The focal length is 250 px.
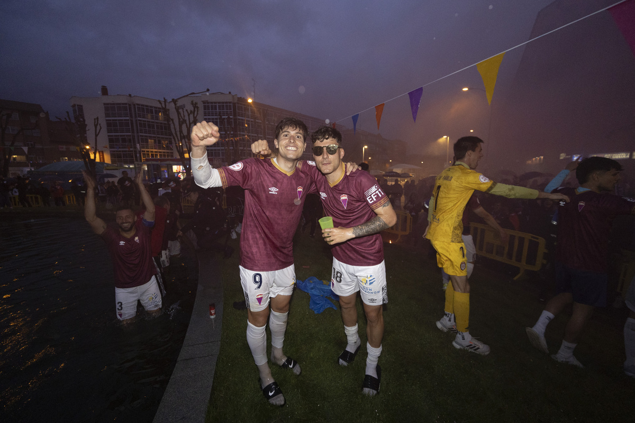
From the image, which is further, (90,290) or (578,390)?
(90,290)

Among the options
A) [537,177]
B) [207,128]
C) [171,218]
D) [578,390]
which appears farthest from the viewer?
[537,177]

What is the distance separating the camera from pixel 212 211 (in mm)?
8086

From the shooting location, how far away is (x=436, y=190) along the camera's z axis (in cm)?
394

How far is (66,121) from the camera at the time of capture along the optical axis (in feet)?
79.9

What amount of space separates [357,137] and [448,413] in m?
74.0

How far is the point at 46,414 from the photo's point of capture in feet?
9.15

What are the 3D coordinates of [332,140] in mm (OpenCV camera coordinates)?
(159, -774, 2707)

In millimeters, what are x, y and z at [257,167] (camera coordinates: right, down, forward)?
(-640, -471, 2631)

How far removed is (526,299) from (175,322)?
716 cm

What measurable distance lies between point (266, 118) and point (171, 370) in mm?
61782

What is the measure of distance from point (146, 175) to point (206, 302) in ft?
177

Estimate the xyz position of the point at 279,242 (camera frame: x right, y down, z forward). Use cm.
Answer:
(-42, 35, 275)

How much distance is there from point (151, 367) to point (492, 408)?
14.4 ft

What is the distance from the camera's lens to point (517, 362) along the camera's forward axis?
339 cm

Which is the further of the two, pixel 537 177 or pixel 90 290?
pixel 537 177

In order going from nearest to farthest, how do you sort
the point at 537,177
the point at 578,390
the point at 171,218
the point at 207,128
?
the point at 207,128 → the point at 578,390 → the point at 171,218 → the point at 537,177

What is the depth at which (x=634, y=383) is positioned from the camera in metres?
3.11

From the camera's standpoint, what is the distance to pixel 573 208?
3424 millimetres

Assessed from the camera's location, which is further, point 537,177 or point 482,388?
point 537,177

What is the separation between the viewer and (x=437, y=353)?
3.56 m

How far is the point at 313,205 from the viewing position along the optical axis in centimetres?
908

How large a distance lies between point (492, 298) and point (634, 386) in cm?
218
